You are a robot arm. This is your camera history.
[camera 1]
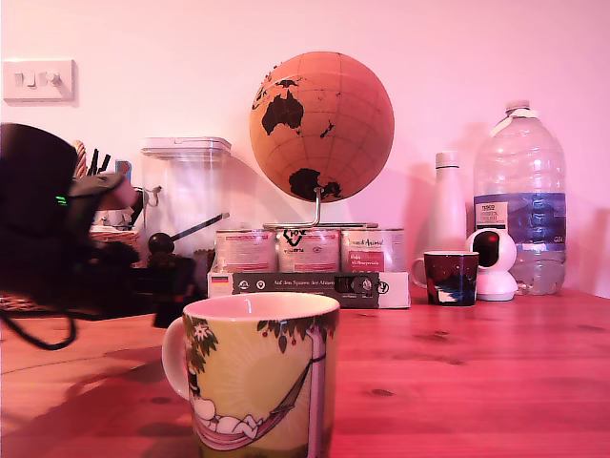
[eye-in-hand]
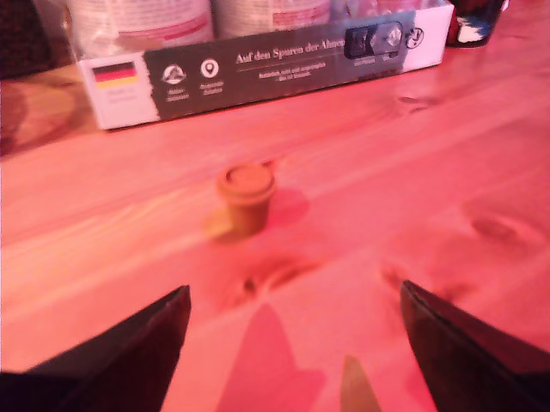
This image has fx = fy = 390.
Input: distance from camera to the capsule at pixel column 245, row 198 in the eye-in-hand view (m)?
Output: 0.185 metres
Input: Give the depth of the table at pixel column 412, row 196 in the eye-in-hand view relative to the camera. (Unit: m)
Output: 0.228 metres
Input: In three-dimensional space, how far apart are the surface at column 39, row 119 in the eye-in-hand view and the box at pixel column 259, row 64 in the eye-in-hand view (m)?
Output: 0.174 metres
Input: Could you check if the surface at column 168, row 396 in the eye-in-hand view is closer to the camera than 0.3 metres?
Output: yes
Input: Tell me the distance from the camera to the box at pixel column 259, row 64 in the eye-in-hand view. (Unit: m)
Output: 0.295 metres
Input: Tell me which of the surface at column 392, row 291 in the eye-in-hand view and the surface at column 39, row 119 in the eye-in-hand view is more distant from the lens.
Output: the surface at column 39, row 119 in the eye-in-hand view
